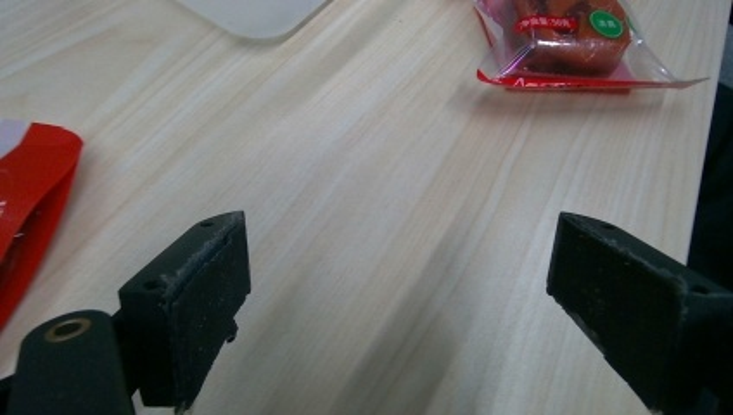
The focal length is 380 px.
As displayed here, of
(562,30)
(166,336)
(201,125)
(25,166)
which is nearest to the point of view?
(166,336)

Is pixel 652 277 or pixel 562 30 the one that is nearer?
pixel 652 277

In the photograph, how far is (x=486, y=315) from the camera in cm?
13.2

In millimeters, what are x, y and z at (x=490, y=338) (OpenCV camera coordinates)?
(42, 45, 129)

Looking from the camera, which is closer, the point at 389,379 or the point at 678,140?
the point at 389,379

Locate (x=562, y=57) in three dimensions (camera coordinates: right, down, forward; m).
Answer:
(0.089, -0.068, 0.169)

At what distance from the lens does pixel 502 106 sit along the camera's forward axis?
0.177 m

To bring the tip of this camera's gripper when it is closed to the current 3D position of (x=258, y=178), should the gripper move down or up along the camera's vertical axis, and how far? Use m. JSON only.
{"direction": "up", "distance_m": 0.018}

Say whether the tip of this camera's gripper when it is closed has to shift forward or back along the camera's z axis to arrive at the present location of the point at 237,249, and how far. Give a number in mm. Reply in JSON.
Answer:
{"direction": "back", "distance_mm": 28}

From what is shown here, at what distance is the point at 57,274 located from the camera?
11.8cm

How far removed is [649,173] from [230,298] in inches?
7.35

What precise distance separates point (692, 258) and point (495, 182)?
0.191 metres

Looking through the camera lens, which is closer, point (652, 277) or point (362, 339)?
point (652, 277)

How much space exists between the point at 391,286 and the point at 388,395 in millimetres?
35

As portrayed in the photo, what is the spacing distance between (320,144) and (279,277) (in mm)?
57

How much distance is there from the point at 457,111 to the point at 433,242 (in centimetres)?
6.6

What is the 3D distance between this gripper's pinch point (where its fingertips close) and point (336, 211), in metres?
0.035

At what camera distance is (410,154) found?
0.516 feet

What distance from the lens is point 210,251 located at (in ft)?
0.244

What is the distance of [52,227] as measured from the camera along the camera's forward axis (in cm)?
11.8

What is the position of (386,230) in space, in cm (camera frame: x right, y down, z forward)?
(0.7, 0.9, 14.1)

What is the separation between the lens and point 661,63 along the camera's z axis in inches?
8.05

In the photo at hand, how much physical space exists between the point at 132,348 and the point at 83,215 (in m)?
0.088

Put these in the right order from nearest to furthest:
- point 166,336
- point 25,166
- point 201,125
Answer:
point 166,336, point 25,166, point 201,125

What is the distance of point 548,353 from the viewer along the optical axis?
0.424 ft

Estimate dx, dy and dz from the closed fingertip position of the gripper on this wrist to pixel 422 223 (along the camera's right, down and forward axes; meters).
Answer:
(0.012, -0.001, 0.031)

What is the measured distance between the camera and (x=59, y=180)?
0.118m
